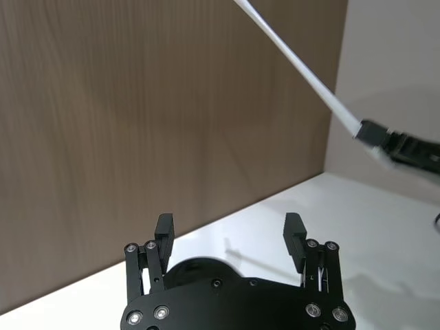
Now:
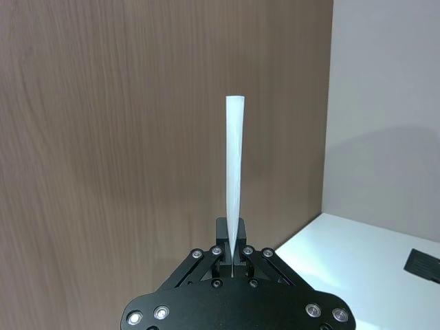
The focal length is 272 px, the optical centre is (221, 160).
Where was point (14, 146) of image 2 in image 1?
[62, 35]
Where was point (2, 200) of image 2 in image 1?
[58, 79]
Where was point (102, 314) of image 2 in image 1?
[141, 188]
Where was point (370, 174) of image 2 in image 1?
[418, 95]
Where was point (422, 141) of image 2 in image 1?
out of view
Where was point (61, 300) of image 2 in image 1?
[109, 169]
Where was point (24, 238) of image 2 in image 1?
[77, 113]
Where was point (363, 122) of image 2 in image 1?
[415, 34]
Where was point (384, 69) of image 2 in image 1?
out of view
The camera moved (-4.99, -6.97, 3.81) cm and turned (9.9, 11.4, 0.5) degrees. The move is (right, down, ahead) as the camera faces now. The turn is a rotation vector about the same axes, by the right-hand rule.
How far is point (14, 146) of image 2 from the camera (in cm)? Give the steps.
Match in image 1: (62, 35)
Lens distortion: small
With the camera's turn undone = (62, 35) rotated by (-9.9, -11.4, -0.5) degrees = (-8, 76)
Parallax in y = 76 - 146 = -70 px
Pixels from centre = 76 - 160 = -84 px
Depth = (focal length · move down - pixels from centre · move ahead) / parallax = (272 · (-6.97) - (-84) · 3.81) / (-70) = (-1895.84 - (-320.04)) / (-70) = -1575.8 / (-70) = 22.5 cm
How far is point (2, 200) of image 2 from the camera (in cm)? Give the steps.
Match in image 1: (58, 79)
Lens distortion: small
With the camera's turn undone = (58, 79) rotated by (-9.9, -11.4, -0.5) degrees = (-19, 122)
Parallax in y = 122 - 200 = -78 px
Pixels from centre = 122 - 160 = -38 px
Depth = (focal length · move down - pixels from centre · move ahead) / parallax = (272 · (-6.97) - (-38) · 3.81) / (-78) = (-1895.84 - (-144.78)) / (-78) = -1751.06 / (-78) = 22.4 cm
